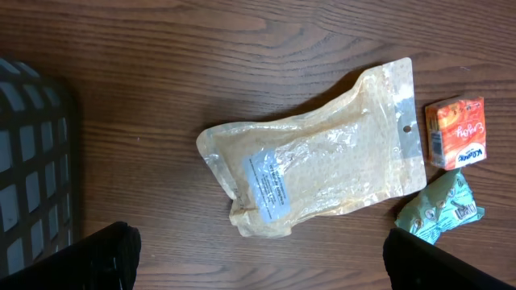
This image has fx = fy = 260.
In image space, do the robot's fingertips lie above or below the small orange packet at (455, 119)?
below
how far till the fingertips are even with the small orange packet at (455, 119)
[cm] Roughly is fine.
19
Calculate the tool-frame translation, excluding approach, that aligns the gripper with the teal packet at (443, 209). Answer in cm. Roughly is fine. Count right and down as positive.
21, 12
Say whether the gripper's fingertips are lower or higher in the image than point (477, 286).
higher
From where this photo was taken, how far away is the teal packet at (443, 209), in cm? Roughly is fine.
30
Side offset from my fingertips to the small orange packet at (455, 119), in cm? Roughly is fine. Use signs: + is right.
21
